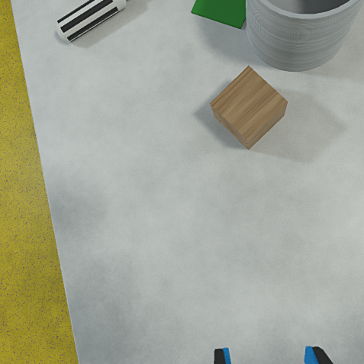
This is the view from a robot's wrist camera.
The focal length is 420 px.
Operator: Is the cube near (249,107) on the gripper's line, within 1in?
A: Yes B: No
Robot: B: No
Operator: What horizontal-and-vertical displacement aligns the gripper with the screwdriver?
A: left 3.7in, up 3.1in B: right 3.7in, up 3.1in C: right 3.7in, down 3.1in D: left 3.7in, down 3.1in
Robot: A: left 3.7in, up 3.1in
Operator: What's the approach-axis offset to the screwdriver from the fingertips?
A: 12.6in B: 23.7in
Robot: A: 12.6in
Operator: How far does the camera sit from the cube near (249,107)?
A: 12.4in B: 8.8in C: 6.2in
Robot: A: 12.4in
